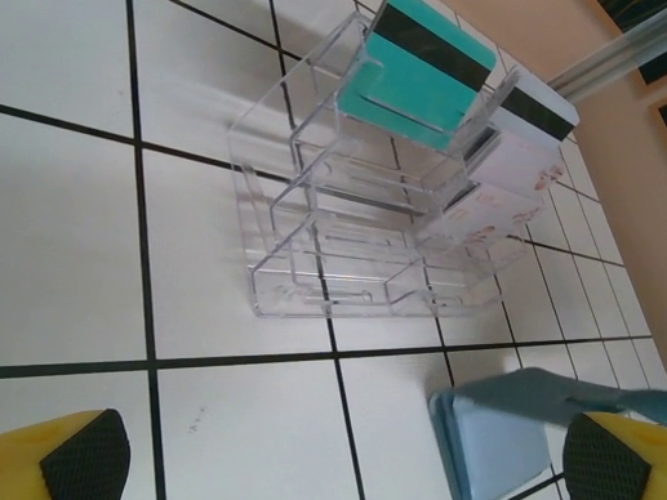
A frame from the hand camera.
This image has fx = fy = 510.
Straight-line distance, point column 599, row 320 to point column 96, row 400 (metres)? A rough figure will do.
Roughly 0.54 metres.
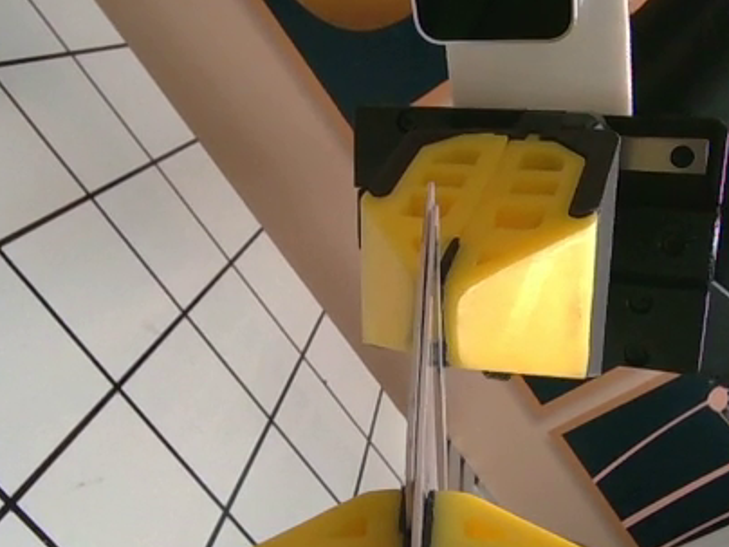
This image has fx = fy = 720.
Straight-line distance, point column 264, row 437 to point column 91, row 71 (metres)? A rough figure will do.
Roughly 0.31 metres.
